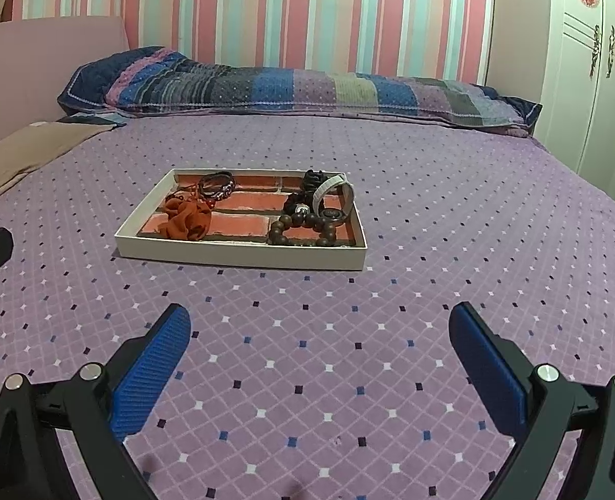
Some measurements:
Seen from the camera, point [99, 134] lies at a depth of 35 in.
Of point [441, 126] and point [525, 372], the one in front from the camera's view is point [525, 372].
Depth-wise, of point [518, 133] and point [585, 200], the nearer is point [585, 200].
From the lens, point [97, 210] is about 19 in away.
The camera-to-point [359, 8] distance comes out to 54 in.
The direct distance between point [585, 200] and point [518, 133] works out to 26 in.
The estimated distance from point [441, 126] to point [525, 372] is 51 in.
